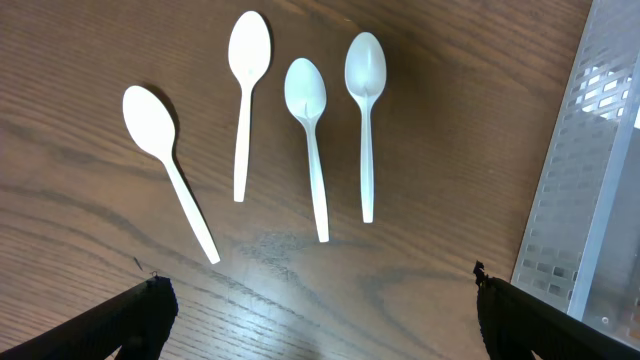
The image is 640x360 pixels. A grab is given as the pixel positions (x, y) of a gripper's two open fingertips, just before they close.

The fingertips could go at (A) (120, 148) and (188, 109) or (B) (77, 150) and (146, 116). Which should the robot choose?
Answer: A

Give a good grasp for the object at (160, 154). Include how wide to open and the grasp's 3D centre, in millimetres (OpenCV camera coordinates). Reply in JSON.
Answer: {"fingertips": [[121, 139], [183, 112]], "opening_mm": 59, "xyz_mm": [-152, -49, 288]}

